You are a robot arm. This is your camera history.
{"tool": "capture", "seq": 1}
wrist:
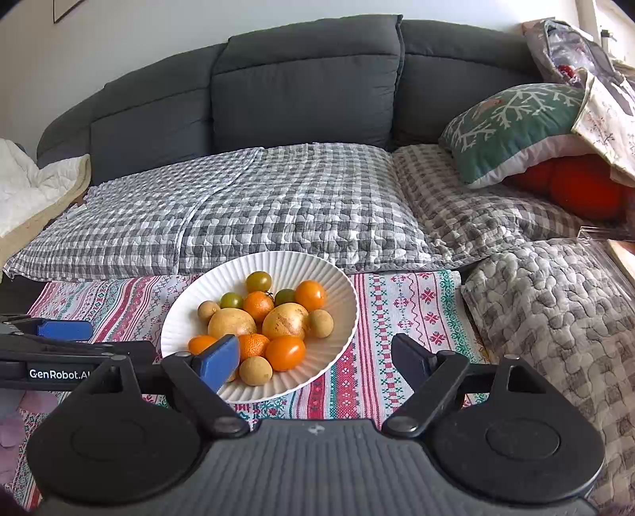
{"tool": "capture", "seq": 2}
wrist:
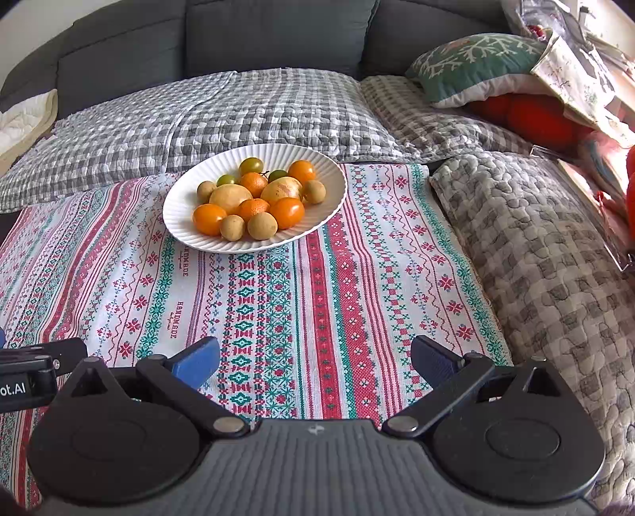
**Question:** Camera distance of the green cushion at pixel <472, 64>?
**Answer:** 36.4 cm

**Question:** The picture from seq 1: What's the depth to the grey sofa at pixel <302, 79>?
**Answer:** 70.3 cm

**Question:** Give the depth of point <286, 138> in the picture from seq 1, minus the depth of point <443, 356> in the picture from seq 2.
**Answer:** 68.0 cm

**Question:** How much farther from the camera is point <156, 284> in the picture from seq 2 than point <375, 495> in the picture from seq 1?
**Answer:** 24.7 cm

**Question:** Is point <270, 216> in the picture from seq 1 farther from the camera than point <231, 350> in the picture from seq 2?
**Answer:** yep

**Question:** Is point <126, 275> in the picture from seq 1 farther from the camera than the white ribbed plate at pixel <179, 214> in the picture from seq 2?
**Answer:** yep

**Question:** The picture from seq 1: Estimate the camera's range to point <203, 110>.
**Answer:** 82.6 cm

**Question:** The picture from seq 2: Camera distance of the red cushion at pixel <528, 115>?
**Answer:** 38.3 cm

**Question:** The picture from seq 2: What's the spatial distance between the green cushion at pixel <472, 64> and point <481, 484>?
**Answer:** 56.8 cm

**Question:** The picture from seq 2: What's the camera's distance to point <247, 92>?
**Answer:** 56.0 cm

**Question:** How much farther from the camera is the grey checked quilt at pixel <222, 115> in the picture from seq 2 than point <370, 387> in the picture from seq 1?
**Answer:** 18.2 cm

